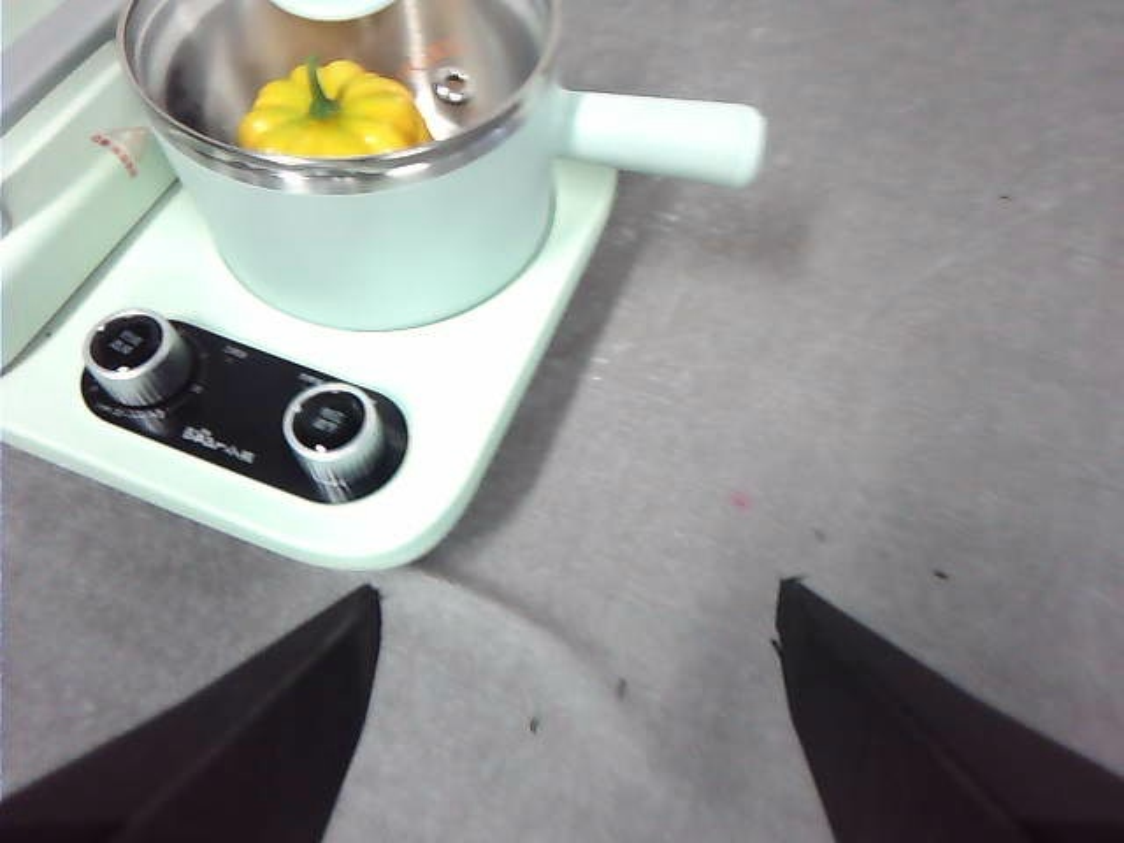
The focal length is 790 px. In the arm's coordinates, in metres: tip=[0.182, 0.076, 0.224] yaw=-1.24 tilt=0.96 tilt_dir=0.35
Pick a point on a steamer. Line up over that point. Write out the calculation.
Steamer: at (367, 236)
Going straight down, the gripper lands at: (587, 805)
Offset right in the image ≈ -0.077 m
Offset up in the image ≈ 0.165 m
Image right, in the arm's axes = (cos(yaw), sin(yaw)) = (cos(-1.24), sin(-1.24)) = (0.325, -0.946)
Image up, in the arm's axes = (-sin(yaw), cos(yaw)) = (0.946, 0.325)
Move = offset right * image right + offset up * image up = -0.077 * (0.325, -0.946) + 0.165 * (0.946, 0.325) = (0.131, 0.126) m
Goal = tip + move = (0.182, 0.076) + (0.131, 0.126) = (0.313, 0.202) m
Distance to move = sqrt(0.131^2 + 0.126^2) = 0.182 m
Already lined up (within 0.02 m)? 0.182 >= 0.02, so no
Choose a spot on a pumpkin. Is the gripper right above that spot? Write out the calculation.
Pumpkin: at (334, 109)
Going straight down, the gripper lands at: (587, 805)
Offset right in the image ≈ -0.100 m
Offset up in the image ≈ 0.237 m
Image right, in the arm's axes = (cos(yaw), sin(yaw)) = (cos(-1.24), sin(-1.24)) = (0.325, -0.946)
Image up, in the arm's axes = (-sin(yaw), cos(yaw)) = (0.946, 0.325)
Move = offset right * image right + offset up * image up = -0.100 * (0.325, -0.946) + 0.237 * (0.946, 0.325) = (0.192, 0.172) m
Goal = tip + move = (0.182, 0.076) + (0.192, 0.172) = (0.374, 0.248) m
Distance to move = sqrt(0.192^2 + 0.172^2) = 0.258 m
Lined up (within 0.02 m)? 0.258 >= 0.02, so no
